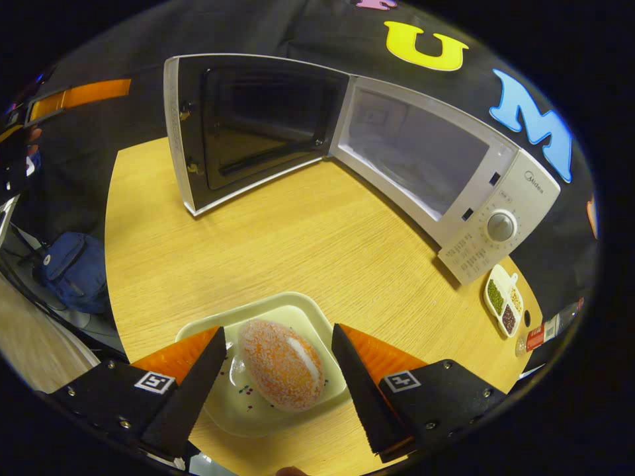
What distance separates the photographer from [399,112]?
0.28 m

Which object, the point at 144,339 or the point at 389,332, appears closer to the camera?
the point at 144,339

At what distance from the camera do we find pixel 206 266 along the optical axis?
206 millimetres

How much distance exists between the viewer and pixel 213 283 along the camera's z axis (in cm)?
19.5

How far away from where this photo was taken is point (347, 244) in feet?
0.91

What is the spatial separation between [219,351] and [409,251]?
0.940 ft

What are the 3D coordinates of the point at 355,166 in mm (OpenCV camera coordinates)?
(77, -153, 383)

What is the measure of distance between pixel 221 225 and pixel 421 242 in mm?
303

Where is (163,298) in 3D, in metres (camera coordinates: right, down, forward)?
(-0.154, 0.071, 0.167)

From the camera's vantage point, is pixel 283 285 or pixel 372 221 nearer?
pixel 283 285

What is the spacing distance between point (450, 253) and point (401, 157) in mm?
199

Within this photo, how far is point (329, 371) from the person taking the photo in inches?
6.49

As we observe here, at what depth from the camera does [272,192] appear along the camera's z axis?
1.027ft

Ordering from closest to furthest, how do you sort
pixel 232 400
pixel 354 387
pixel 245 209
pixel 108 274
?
pixel 354 387
pixel 232 400
pixel 108 274
pixel 245 209

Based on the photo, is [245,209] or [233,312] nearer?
[233,312]

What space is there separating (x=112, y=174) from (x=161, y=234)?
0.28m

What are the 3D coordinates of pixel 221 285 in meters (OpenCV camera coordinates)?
(-0.097, 0.056, 0.197)

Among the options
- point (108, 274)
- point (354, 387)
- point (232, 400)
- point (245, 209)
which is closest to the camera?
point (354, 387)

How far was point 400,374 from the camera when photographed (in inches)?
2.90

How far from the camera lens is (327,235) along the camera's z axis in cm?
27.9

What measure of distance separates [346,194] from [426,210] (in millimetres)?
138

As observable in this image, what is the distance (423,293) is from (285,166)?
301 mm

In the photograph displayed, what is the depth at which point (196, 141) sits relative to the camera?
17.2 centimetres
